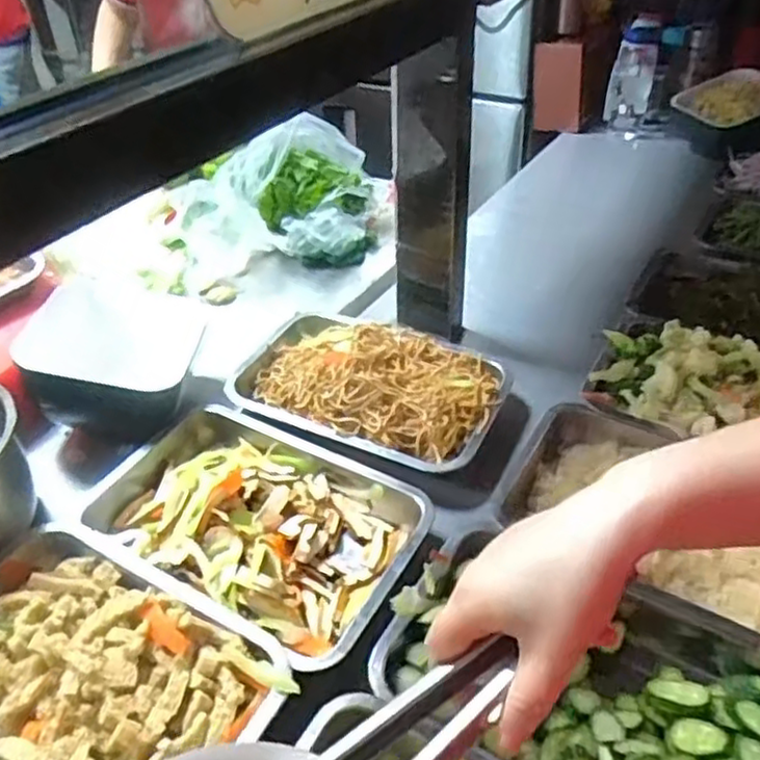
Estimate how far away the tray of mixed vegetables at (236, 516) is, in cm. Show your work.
Edges: (133, 456), (371, 622)
Real span: about 27.7 cm
Apparent span = sqrt((371 - 133)^2 + (622 - 456)^2) = 290 px
Focal length: about 740 px
Distance = focal length * real span / apparent span = 740 * 27.7 / 290 = 70.7 cm
